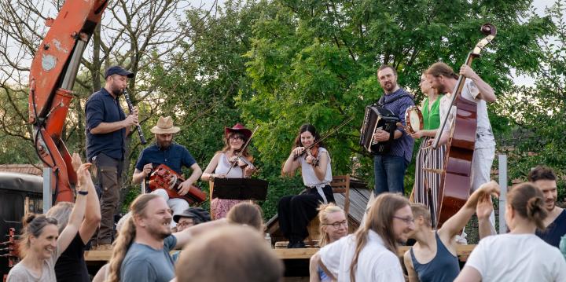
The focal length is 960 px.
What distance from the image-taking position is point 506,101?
22.9m

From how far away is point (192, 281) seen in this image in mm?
2277

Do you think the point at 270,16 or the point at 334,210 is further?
the point at 270,16

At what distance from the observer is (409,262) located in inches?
273

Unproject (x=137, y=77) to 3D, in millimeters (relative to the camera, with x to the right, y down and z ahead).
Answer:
(-3589, -1576, 23750)

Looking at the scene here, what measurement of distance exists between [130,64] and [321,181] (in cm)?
1313

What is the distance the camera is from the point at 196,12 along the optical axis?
27672 mm

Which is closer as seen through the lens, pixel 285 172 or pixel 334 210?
pixel 334 210

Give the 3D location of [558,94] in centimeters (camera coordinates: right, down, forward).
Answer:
(605, -102, 2108)

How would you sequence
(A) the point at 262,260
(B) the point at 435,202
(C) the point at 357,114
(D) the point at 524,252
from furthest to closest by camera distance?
(C) the point at 357,114 → (B) the point at 435,202 → (D) the point at 524,252 → (A) the point at 262,260

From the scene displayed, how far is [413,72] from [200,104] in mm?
6665

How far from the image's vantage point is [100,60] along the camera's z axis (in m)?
23.0

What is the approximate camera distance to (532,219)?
5074 millimetres

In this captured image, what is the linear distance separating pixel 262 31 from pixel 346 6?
8.01ft

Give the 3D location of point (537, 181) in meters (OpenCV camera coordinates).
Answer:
(1.78, 0.28, 6.72)

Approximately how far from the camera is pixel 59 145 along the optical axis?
12.1m

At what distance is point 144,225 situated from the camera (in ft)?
18.9

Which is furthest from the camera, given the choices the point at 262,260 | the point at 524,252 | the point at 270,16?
the point at 270,16

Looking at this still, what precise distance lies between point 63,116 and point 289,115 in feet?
30.7

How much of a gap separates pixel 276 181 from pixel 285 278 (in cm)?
1797

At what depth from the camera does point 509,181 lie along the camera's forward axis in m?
22.1

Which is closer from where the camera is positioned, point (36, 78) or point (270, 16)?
point (36, 78)

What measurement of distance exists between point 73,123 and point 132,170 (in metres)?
2.85
